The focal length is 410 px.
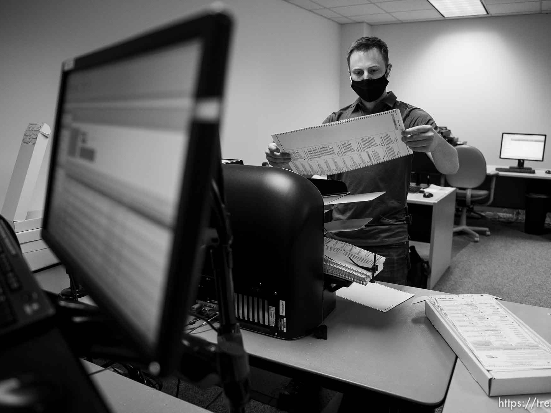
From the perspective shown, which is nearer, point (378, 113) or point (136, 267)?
point (136, 267)

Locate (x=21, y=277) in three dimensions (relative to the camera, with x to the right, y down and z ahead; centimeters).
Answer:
(-35, 10, 58)

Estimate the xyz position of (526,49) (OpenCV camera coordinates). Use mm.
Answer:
(3278, -2052, 5310)

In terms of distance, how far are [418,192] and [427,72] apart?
3288mm

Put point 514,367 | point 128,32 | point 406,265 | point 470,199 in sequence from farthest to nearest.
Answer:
point 470,199 > point 128,32 > point 406,265 > point 514,367

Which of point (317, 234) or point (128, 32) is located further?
point (128, 32)

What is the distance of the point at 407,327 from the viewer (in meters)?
1.10

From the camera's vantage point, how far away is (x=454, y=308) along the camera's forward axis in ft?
3.58

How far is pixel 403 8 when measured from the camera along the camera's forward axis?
17.0 feet

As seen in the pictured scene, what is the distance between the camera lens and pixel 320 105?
5.84 meters

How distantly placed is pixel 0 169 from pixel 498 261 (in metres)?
3.95

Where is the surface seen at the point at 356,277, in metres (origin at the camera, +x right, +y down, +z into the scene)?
(0.21, 0.18, 1.05)

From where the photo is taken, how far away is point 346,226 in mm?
1161

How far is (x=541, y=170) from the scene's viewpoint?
17.2 feet

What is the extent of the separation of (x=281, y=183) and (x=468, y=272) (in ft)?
10.4

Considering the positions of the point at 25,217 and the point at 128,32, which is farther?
the point at 128,32

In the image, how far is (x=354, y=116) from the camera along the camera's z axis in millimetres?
1764

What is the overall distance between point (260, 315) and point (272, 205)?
11.4 inches

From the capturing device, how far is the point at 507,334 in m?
0.95

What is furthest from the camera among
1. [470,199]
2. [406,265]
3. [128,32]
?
[470,199]

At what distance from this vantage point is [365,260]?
43.7 inches

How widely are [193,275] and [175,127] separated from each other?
0.13 m

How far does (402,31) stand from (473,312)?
19.5 feet
